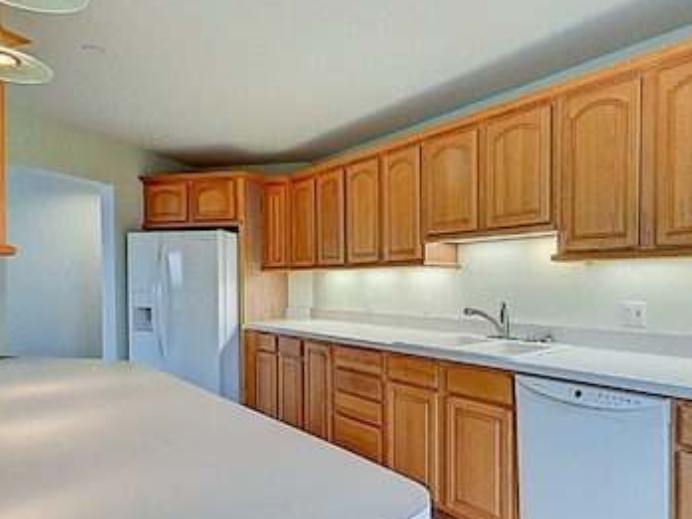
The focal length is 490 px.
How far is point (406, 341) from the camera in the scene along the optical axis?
9.01ft

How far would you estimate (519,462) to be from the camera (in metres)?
1.88

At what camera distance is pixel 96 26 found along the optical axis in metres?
2.56

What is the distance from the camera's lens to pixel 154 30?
2.52 metres

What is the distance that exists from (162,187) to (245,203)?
75 cm

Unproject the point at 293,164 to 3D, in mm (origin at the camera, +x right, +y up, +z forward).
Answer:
(-404, 860, 4794)

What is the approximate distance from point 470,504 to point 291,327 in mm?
2027

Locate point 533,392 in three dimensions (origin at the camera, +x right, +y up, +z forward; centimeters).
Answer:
(76, -54, 182)

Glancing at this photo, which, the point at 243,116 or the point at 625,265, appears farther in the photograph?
the point at 243,116

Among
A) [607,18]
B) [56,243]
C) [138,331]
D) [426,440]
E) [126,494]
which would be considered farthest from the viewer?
[56,243]

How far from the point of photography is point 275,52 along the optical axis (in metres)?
2.59

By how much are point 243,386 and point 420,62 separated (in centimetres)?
289

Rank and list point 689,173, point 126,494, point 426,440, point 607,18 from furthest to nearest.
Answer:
point 426,440 → point 607,18 → point 689,173 → point 126,494

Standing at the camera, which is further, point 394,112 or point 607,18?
point 394,112

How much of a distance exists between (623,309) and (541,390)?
26.1 inches

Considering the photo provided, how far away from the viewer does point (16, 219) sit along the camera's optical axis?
579 centimetres

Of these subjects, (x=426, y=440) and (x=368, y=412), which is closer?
(x=426, y=440)

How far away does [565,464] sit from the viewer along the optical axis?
1.68 metres

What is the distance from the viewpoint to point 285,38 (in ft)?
8.02

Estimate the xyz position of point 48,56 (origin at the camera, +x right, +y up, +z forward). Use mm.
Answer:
(-1439, 1018, 2982)

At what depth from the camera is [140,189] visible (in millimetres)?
4700

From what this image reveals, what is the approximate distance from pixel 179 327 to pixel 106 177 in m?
1.31

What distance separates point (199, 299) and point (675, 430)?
3.58 m
